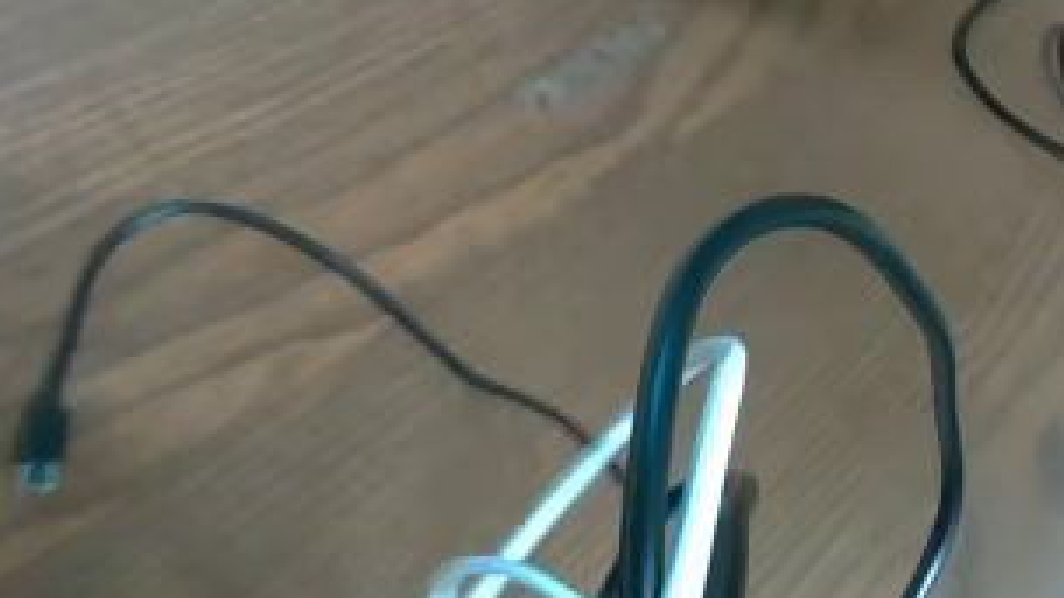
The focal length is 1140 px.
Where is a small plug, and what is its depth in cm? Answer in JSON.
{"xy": [43, 438], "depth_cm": 29.6}
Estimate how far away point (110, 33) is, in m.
0.362
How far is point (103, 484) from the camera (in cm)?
29.7
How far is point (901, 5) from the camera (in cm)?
55.0
